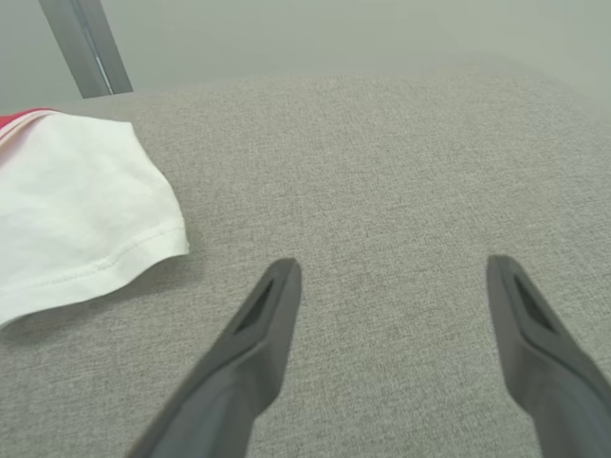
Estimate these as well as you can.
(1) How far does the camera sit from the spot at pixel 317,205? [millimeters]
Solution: It's 271 millimeters away.
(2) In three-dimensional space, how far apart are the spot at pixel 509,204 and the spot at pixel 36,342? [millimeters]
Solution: Around 246 millimeters, point to point.
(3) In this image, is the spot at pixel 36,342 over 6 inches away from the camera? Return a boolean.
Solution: true
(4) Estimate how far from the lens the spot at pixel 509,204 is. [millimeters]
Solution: The spot at pixel 509,204 sits about 258 millimeters away.
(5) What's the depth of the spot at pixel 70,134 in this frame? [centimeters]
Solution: I'd estimate 25.1 centimeters.
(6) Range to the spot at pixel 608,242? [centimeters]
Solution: 22.9 centimeters from the camera.
